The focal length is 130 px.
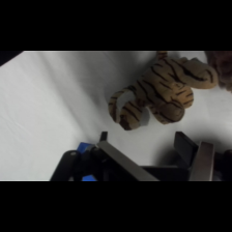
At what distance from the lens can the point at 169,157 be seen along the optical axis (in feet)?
0.823

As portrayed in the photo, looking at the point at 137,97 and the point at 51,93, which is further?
the point at 51,93

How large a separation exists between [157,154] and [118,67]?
0.590 ft

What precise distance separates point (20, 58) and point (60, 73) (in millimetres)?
66

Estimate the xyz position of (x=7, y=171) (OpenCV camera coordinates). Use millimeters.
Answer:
(-229, 114, 263)

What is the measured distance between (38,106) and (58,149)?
91 mm

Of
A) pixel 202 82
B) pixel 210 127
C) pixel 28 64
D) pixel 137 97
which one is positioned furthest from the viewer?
pixel 210 127

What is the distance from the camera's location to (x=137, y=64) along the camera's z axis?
20.4 centimetres

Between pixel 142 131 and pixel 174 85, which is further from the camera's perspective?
pixel 142 131

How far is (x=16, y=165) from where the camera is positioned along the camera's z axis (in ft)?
0.850

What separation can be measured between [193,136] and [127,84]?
0.158 m

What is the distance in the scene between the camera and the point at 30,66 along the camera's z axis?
8.05 inches

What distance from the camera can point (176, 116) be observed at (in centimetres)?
14.7

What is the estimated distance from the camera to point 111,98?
0.599 ft

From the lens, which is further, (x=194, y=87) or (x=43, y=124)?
(x=43, y=124)

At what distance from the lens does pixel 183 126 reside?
0.233 m

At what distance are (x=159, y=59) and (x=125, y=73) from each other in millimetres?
56

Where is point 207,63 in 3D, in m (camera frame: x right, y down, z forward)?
(0.148, -0.088, 0.203)

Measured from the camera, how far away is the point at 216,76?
137mm

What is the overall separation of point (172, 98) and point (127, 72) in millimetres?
90

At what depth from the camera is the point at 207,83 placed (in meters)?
0.136

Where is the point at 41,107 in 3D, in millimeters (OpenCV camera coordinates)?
(-133, -19, 224)

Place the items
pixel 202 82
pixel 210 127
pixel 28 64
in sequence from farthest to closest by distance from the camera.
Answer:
pixel 210 127, pixel 28 64, pixel 202 82
